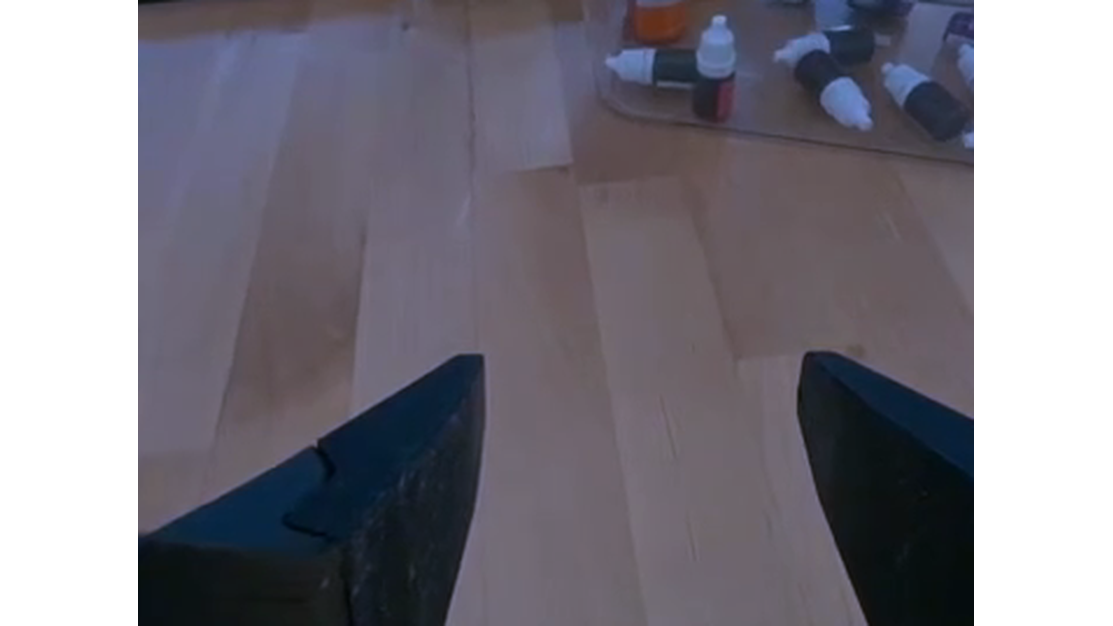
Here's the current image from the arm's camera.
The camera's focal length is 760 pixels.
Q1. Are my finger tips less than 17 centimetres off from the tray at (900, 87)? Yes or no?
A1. No

